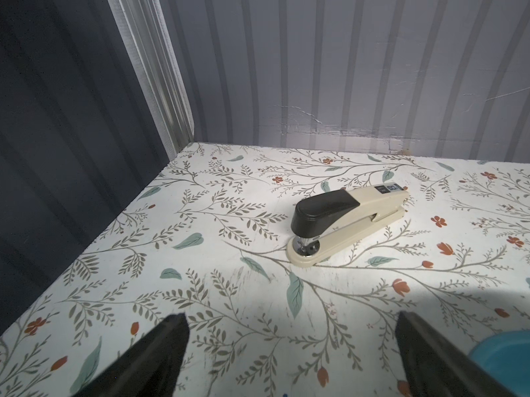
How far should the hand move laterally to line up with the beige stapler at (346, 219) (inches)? right: 2.2in
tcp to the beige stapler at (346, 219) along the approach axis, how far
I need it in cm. 12.4cm
